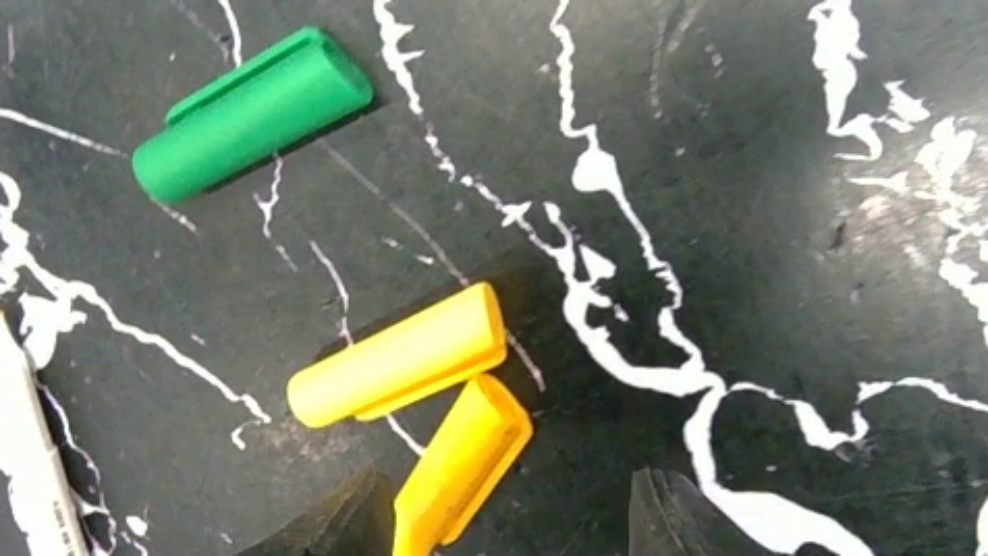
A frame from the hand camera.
If this photo were rotated 180 degrees, which side would the green cap located at (297, 88) be on, left or right? Format: JSON -> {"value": "right"}
Which way should the camera pan to push the green cap located at (297, 88) further from the centre of the view, left or right? Format: JSON -> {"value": "right"}
